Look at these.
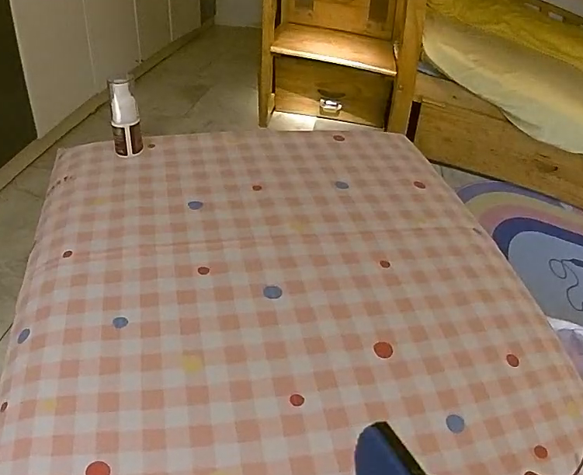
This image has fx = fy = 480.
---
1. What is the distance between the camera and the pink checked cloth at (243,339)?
13.3 in.
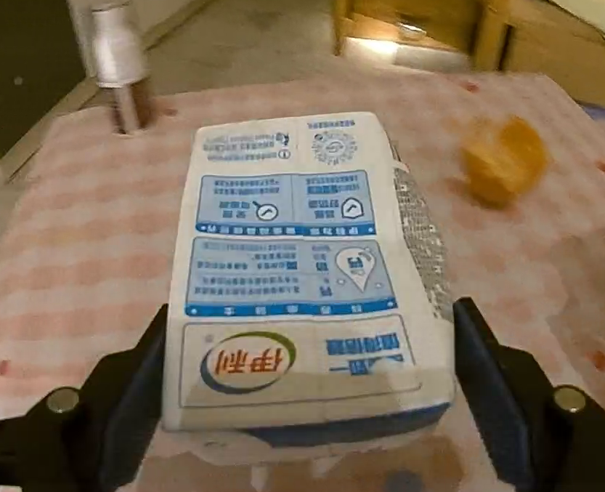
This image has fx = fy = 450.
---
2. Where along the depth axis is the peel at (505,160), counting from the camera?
8.9 in.
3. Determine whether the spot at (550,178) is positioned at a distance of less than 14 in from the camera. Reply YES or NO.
YES.
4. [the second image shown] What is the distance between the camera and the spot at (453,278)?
8.3 in.
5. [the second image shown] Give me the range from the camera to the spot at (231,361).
3.7 in.
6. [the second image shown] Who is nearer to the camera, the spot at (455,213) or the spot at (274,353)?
The spot at (274,353).
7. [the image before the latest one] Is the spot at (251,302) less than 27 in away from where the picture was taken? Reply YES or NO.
YES.
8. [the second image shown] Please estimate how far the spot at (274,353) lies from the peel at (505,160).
7.5 in.
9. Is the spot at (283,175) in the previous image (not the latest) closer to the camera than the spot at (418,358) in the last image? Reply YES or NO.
NO.
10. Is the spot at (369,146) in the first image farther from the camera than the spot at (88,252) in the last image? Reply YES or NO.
YES.
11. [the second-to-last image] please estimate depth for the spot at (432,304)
15.5 in.
